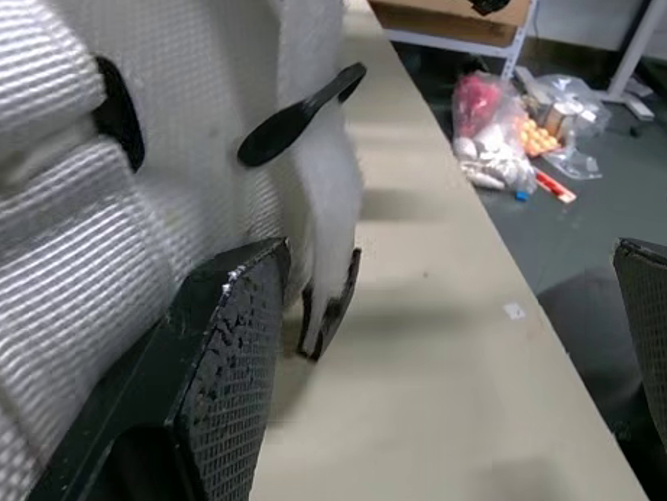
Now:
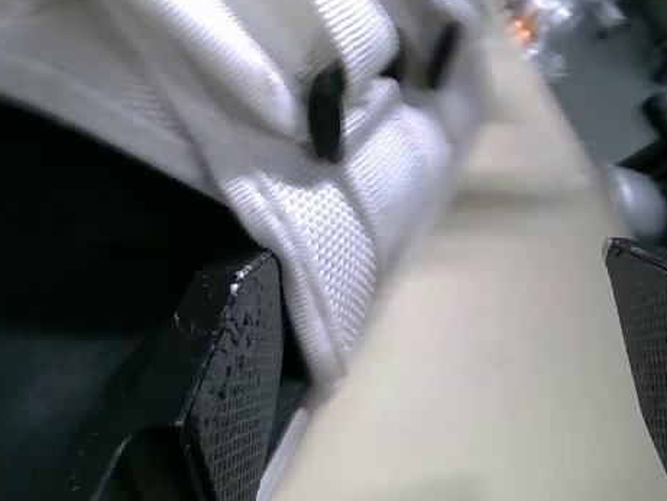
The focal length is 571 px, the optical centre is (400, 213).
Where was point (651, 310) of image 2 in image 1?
on the gripper
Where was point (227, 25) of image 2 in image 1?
out of view
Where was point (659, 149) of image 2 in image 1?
out of view
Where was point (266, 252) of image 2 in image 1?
on the gripper
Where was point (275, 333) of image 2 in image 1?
on the gripper
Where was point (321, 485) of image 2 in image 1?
out of view
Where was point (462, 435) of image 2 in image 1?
out of view
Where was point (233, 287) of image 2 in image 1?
on the gripper
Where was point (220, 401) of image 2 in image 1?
on the gripper
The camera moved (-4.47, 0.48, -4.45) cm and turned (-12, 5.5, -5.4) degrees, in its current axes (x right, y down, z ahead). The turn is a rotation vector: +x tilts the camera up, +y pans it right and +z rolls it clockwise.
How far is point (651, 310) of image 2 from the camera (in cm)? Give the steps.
Match in image 1: it moves with the camera, so can't triangulate
Depth by eye ≈ 8.4 cm
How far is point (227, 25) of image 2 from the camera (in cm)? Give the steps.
Match in image 1: out of view, so can't triangulate
Depth by eye ≈ 8.2 cm
